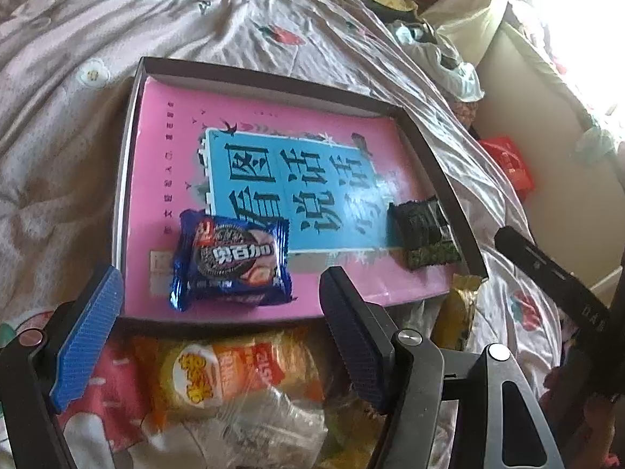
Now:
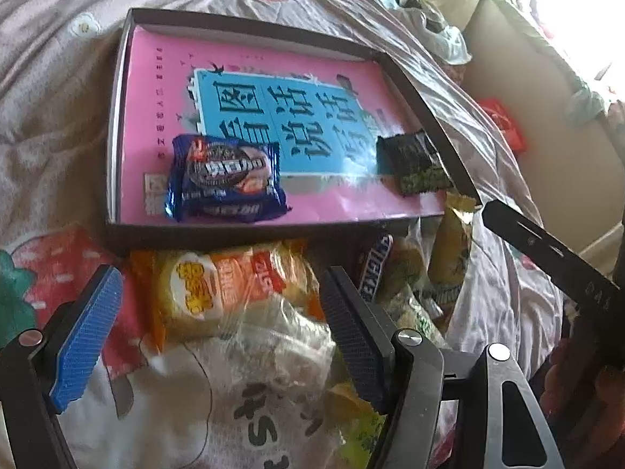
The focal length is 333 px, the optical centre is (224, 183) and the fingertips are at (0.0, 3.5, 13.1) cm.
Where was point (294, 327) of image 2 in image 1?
[289, 420]
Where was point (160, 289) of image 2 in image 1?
[163, 378]
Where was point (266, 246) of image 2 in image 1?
[268, 336]
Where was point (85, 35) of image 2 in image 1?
[94, 84]
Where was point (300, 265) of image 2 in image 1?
[300, 354]
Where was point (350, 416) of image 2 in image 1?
out of view
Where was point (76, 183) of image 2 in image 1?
[80, 256]
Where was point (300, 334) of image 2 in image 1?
[293, 426]
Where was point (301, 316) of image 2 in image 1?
[297, 408]
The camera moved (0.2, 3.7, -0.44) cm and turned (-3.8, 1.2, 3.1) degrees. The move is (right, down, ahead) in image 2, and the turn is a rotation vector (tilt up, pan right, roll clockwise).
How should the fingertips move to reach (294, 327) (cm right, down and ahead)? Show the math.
Match in image 1: (289, 420)
Lens distortion: too large to triangulate
Depth ≈ 14.0 cm
Right of the camera ≈ 3.2 cm
Down from the camera ≈ 6.6 cm
From the fingertips = (right, down, depth) - fingertips = (3.2, 6.6, 14.0) - (0.0, 3.5, 13.1) = (3.2, 3.1, 0.9) cm
Is that point where the fingertips would close? no
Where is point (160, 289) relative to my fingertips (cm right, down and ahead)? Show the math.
Match in image 1: (163, 378)
Lens distortion: too large to triangulate
Depth ≈ 15.1 cm
Right of the camera ≈ -3.0 cm
Down from the camera ≈ 5.1 cm
From the fingertips = (right, down, depth) - fingertips = (-3.0, 5.1, 15.1) - (0.0, 3.5, 13.1) = (-3.0, 1.6, 2.0) cm
Is that point where the fingertips would close? no
